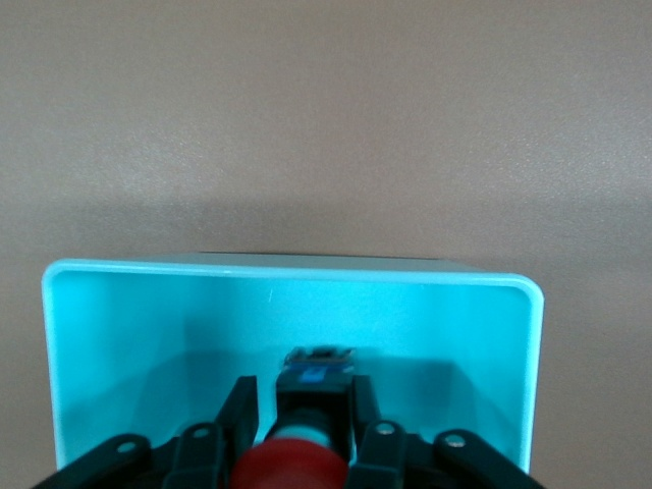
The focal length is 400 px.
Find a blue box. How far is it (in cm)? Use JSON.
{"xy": [153, 336], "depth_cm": 16.3}
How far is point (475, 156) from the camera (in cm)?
16.4
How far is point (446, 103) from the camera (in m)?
0.162
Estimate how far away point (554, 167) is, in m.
0.161
